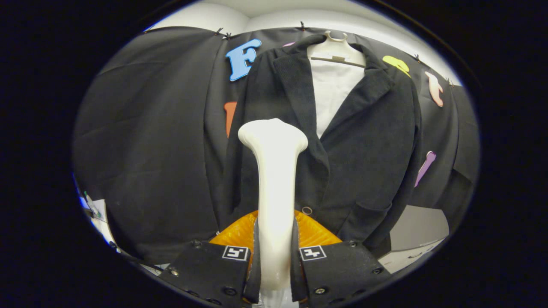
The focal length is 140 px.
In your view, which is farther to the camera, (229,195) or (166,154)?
(166,154)

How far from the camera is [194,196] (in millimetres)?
727

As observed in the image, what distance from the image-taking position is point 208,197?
83.4 cm

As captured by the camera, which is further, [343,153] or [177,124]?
[177,124]

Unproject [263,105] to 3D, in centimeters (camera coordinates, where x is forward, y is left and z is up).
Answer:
(25.3, 2.7, 11.5)

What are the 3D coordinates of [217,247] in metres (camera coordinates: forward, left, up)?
(0.060, 0.038, -0.065)

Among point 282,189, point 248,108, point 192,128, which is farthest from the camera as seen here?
point 192,128

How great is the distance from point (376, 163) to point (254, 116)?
0.248 m

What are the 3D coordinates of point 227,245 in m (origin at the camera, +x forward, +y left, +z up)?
(0.071, 0.035, -0.071)

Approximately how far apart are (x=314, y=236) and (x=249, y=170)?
219mm

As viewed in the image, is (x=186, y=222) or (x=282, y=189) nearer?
(x=282, y=189)

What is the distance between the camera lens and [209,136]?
75.0 cm

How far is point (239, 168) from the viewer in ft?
1.020

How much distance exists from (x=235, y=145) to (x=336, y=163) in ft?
0.703

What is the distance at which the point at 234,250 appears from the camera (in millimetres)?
60

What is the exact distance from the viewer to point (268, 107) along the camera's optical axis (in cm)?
25.0

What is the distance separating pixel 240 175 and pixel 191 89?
0.675m

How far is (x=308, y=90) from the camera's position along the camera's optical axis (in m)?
0.214

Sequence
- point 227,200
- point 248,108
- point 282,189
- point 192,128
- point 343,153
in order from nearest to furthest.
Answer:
point 282,189
point 343,153
point 248,108
point 227,200
point 192,128

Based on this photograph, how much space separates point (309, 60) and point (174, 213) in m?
1.034

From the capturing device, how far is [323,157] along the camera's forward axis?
8.62 inches

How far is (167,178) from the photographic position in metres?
0.555

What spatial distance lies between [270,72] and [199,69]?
682mm
